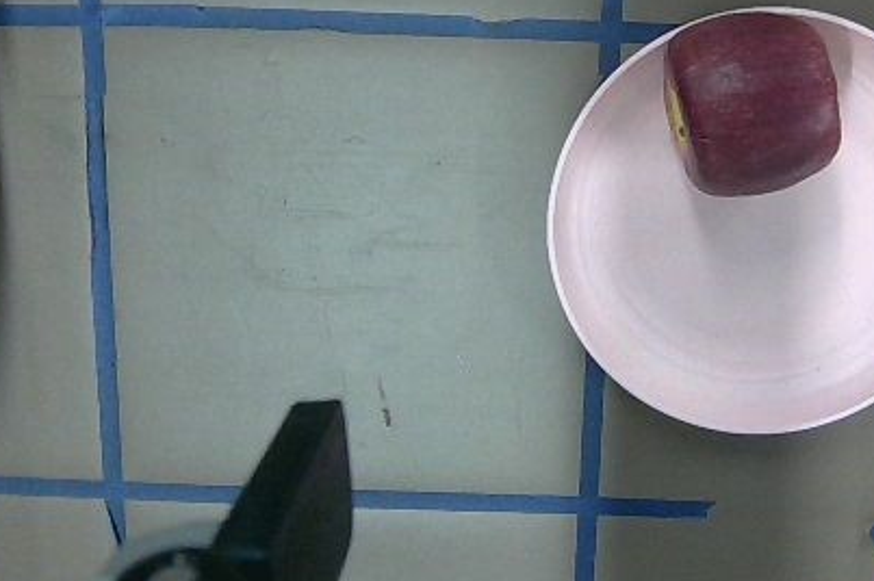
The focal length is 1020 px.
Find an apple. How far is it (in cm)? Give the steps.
Pixel: (749, 74)
Endpoints: (742, 11), (762, 192)
Size in the image = √((762 − 742)² + (192 − 11)²) = 182 px
Physical size ≈ 7.5 cm
Distance = focal length × physical size / size in the image = 1020 × 7.5 / 182 = 42.0 cm
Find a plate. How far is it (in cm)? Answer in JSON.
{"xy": [764, 313], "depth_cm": 49.0}
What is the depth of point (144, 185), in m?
0.482
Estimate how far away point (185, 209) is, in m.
0.484
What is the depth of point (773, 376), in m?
0.492
